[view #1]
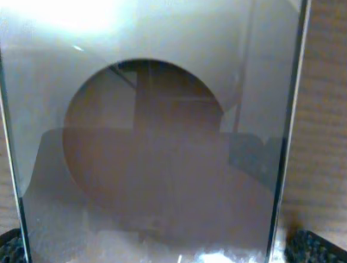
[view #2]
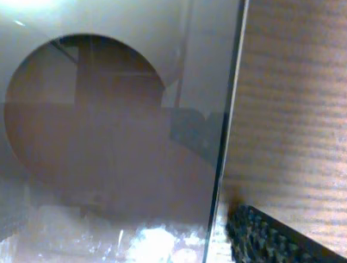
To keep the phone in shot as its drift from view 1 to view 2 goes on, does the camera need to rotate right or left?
Left.
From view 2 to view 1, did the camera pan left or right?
Left.
